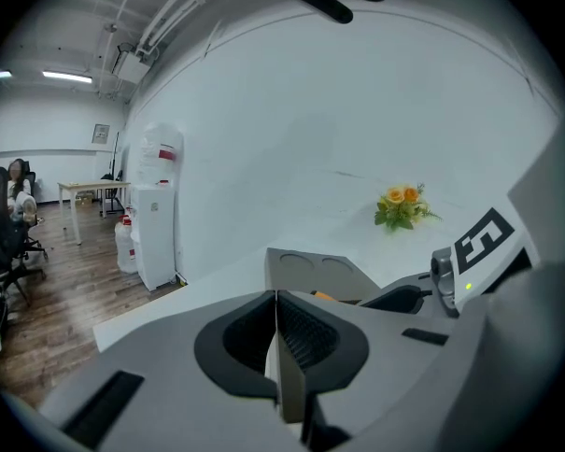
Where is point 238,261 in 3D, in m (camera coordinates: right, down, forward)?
(-0.109, 0.090, 0.335)

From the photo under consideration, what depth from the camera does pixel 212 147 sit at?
0.69m

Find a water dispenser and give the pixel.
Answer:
(156, 212)

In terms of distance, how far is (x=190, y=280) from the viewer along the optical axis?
98.8cm

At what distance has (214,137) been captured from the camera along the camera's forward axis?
68.0cm

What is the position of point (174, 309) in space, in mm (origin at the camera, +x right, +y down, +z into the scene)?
(-160, 126, 159)

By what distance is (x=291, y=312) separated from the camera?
0.09 m

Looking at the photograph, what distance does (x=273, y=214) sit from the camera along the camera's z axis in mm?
591

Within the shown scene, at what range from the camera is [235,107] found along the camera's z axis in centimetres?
59.6

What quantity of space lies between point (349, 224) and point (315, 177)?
8.25 inches

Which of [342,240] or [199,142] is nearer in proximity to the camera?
[342,240]

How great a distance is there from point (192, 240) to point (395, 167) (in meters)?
1.16

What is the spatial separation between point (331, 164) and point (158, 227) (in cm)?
120.0

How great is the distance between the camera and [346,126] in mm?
422

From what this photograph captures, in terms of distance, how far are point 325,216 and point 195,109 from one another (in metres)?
1.14

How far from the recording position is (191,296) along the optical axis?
19.5 centimetres

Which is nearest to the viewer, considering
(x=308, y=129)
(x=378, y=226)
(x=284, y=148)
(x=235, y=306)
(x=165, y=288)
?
(x=235, y=306)

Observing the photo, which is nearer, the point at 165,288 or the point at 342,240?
the point at 342,240
